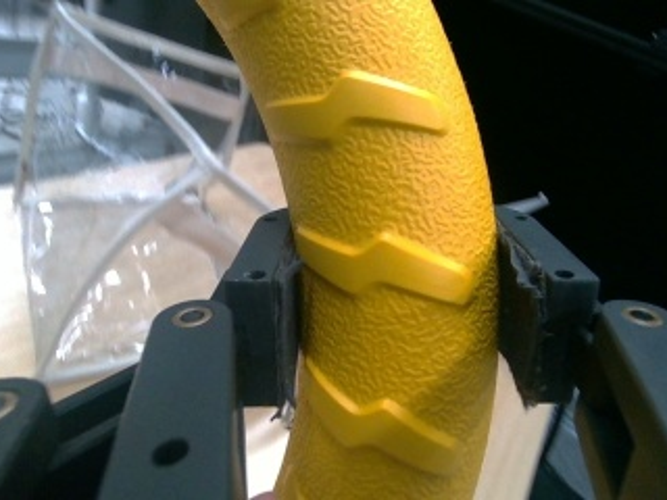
Operator: How far away from the viewer does the spot at (620,236) sit? Measure in mm. Return JSON.
Robot: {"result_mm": 1181}
Operator: Straight-line distance, the spot at (503,251) to the spot at (103,184)? Measure in mm. Return JSON.
Robot: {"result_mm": 422}
Operator: I'd like to know how much farther the spot at (103,184) is than the spot at (432,123) from where the camera is. Measure in mm. Return JSON.
Robot: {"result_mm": 349}
Operator: Of the spot at (388,273) and the spot at (180,23), which has the smaller depth? Return JSON.
Robot: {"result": "spot at (388,273)"}
Operator: Please estimate how far the spot at (180,23) lies from the spot at (190,369). Measure in mm. Return JSON.
Robot: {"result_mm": 2042}
Operator: What's the depth to the spot at (190,369)? Measure in mm. Return JSON.
Robot: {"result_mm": 65}
Operator: Distance between the spot at (620,236) and the spot at (432,123) please
Measure in mm. Return JSON.
Robot: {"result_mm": 1342}
Operator: More than 36 mm between the camera and the spot at (503,251)? Return JSON.
Robot: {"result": true}
